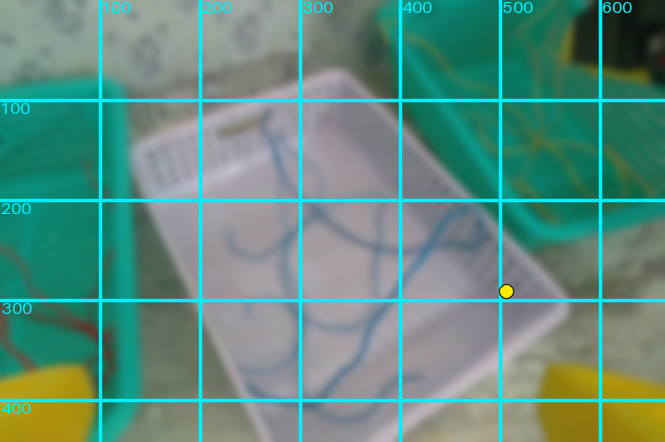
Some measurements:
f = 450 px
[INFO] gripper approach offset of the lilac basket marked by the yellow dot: 27.0 centimetres.
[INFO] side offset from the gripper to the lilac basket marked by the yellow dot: Right 17.7 centimetres.
